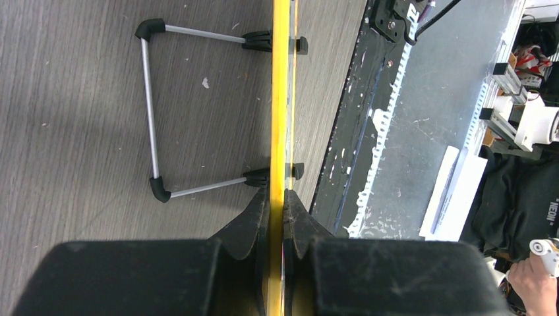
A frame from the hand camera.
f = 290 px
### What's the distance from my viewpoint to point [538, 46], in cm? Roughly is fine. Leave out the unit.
291

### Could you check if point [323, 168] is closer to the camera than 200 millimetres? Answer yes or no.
no

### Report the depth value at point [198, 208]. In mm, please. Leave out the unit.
299

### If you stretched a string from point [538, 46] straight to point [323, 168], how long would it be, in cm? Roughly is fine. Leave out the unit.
381

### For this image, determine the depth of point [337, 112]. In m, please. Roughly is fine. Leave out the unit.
0.40

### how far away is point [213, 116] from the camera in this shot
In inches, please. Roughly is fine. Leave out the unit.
11

